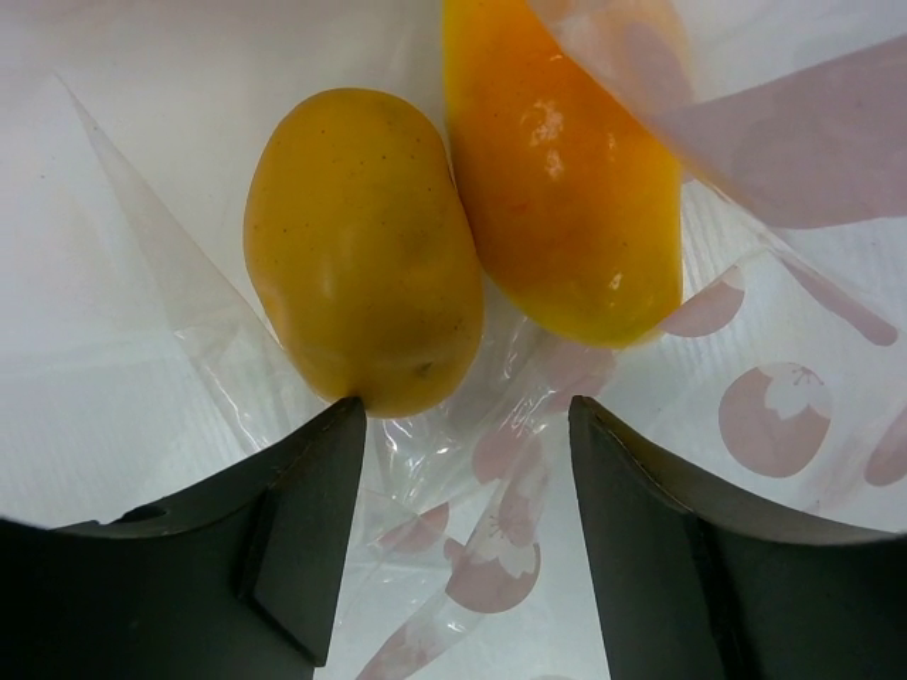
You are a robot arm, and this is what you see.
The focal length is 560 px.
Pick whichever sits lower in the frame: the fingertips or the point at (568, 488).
In the frame, the point at (568, 488) appears lower than the fingertips.
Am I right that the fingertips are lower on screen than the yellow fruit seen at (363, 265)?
Yes.
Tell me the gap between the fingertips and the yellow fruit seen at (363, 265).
The yellow fruit seen at (363, 265) lies roughly 4.9 cm from the fingertips.
